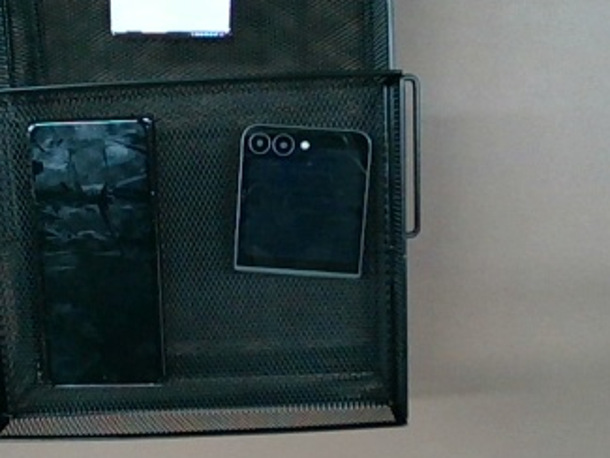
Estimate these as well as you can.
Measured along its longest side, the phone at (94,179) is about 6.3 in.
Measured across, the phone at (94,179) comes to 2.8 in.
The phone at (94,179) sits 16.6 in from the camera.
